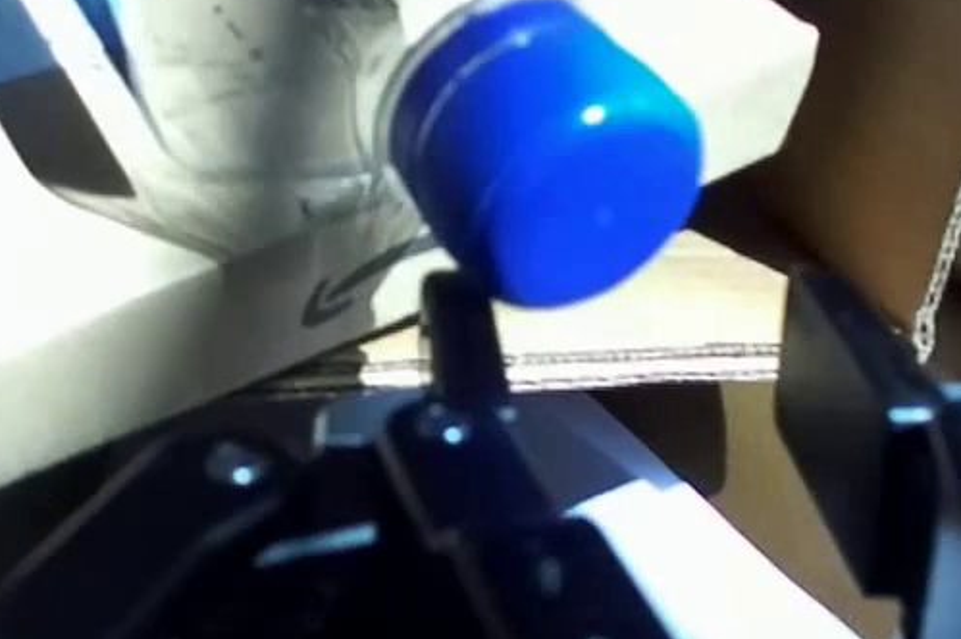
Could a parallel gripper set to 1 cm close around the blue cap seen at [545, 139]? no
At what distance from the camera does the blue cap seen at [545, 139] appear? 14.3 cm.
